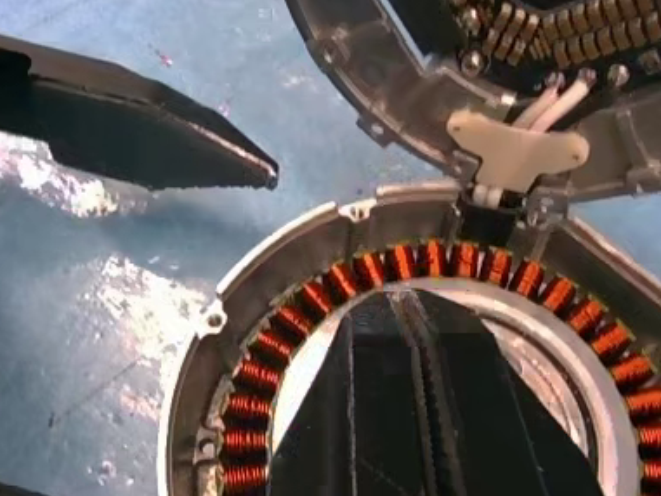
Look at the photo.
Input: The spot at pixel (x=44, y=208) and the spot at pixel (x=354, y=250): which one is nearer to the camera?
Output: The spot at pixel (x=354, y=250) is nearer the lens.
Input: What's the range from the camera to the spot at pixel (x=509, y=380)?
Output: I'd say 74 mm.
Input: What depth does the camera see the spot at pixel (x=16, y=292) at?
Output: Depth: 166 mm.
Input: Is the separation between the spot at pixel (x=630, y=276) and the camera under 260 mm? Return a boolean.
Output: true
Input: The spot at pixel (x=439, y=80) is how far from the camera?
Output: It's roughly 121 mm from the lens.
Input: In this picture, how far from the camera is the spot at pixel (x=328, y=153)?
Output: 185 mm.
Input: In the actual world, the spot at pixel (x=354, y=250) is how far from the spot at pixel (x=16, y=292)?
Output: Best guess: 87 mm.
